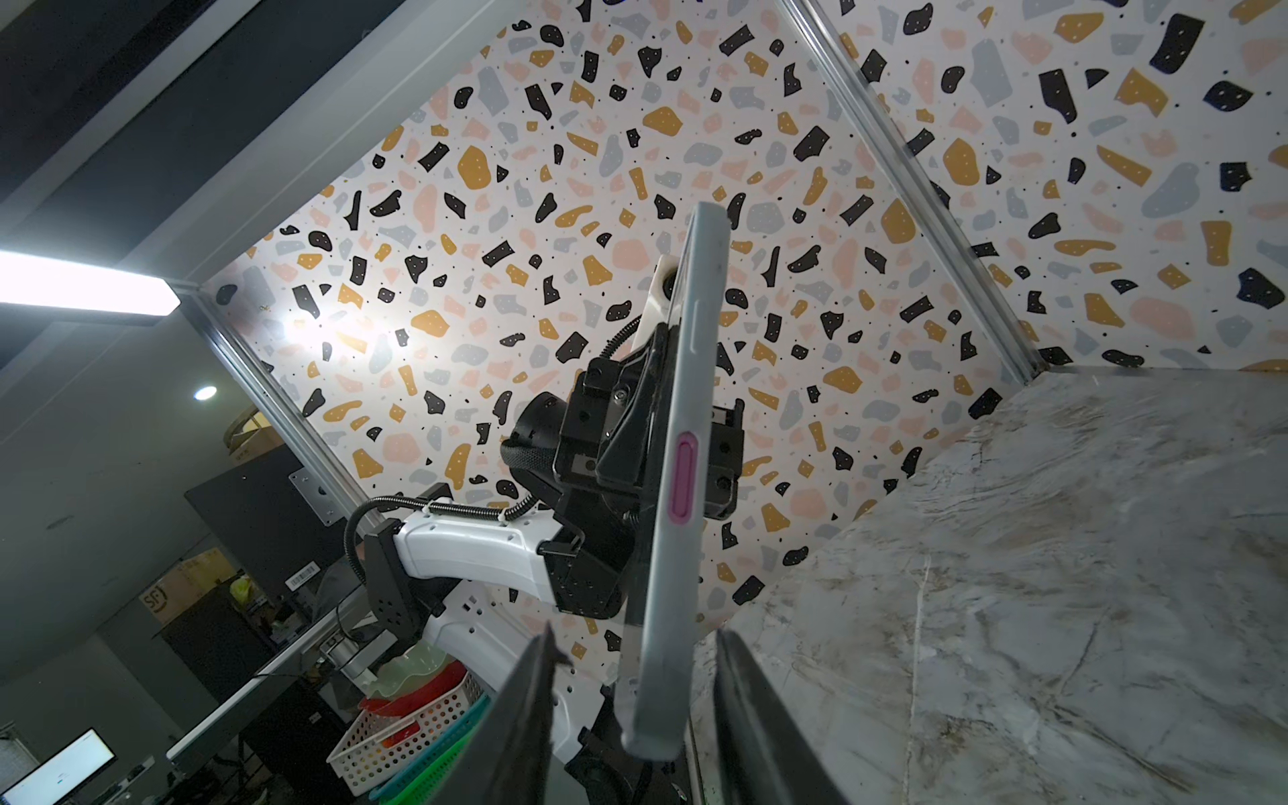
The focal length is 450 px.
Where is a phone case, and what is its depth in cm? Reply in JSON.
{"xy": [681, 489], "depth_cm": 10.1}
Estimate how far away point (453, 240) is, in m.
0.77
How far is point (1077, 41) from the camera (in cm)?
45.6
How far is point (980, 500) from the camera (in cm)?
57.2
